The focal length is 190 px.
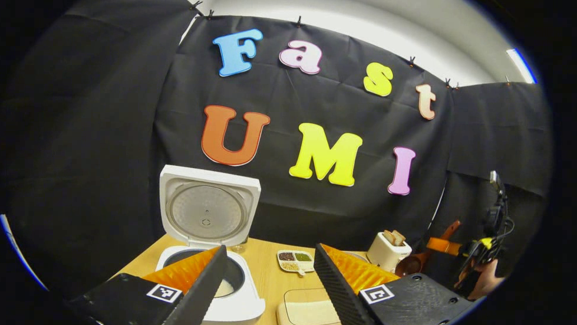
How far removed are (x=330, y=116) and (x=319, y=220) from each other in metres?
0.608

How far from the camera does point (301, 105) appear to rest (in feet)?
2.933

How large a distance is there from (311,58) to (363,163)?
0.700 metres

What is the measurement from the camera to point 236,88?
2.788 ft

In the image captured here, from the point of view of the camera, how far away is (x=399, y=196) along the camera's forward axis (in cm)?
93.3

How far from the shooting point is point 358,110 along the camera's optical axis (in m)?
0.910

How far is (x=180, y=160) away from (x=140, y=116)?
320mm

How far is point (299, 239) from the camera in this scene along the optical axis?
36.70 inches

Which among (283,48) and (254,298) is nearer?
(254,298)

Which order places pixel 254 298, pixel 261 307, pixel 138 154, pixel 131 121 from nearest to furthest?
pixel 261 307 → pixel 254 298 → pixel 131 121 → pixel 138 154

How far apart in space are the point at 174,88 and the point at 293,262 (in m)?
1.065

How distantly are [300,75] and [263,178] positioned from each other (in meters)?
0.623

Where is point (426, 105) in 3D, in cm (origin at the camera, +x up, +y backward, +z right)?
(41.2, -89.9, 87.5)

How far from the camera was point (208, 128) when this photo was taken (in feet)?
2.748

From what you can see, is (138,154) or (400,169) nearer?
(138,154)

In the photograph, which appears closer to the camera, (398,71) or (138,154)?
(138,154)

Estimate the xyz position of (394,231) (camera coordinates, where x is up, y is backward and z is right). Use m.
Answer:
(-0.357, -0.719, 0.498)

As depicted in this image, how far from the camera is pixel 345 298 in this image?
0.071 m

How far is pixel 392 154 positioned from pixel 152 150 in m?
1.264

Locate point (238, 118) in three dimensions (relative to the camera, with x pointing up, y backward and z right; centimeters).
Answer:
(24.0, -86.4, -24.0)

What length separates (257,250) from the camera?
712 millimetres

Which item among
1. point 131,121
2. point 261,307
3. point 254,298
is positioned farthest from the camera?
point 131,121

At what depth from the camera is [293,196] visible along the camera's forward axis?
917 millimetres
